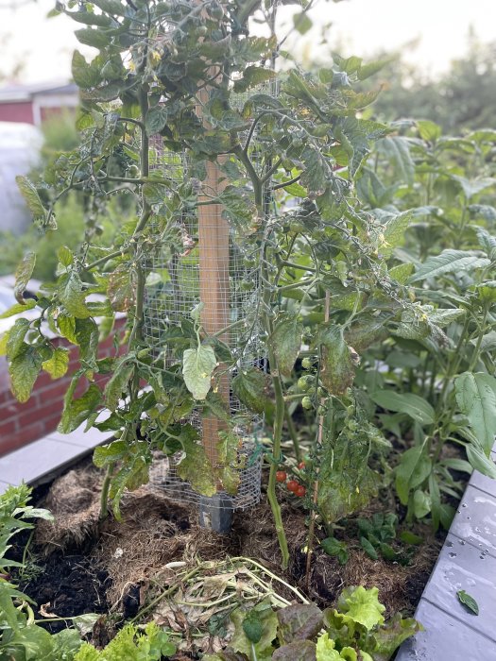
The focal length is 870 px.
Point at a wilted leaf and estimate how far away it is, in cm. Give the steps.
Pixel: (346, 477)
Edges: (333, 522), (364, 426)
Span in pixels = sqrt((364 - 333)**2 + (522 - 426)**2) = 101 px
True span ~ 21.4 cm
Depth = focal length * true span / span in pixels = 870 * 21.4 / 101 = 184.3 cm
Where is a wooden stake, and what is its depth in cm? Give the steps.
Pixel: (214, 293)
Edges: (206, 94), (217, 488)
Span in pixels = sqrt((217 - 206)**2 + (488 - 94)**2) = 394 px
True span ~ 86.5 cm
Depth = focal length * true span / span in pixels = 870 * 86.5 / 394 = 191.0 cm
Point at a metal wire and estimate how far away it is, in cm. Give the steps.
Pixel: (223, 301)
Edges: (223, 505), (237, 97)
Span in pixels = sqrt((237 - 223)**2 + (505 - 97)**2) = 408 px
True span ~ 91.8 cm
Depth = focal length * true span / span in pixels = 870 * 91.8 / 408 = 195.8 cm
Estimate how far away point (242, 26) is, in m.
1.677
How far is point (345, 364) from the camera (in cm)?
165.7
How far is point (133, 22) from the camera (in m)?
1.620
